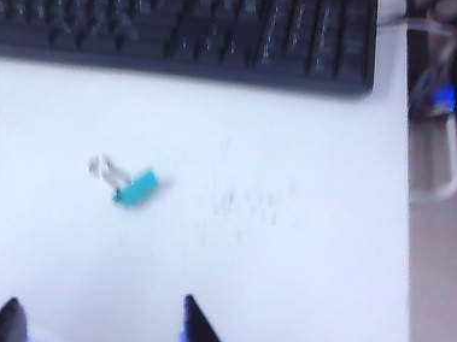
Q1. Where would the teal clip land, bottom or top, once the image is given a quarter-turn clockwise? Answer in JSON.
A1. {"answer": "top"}

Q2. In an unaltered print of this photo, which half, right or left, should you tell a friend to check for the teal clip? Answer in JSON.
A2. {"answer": "left"}

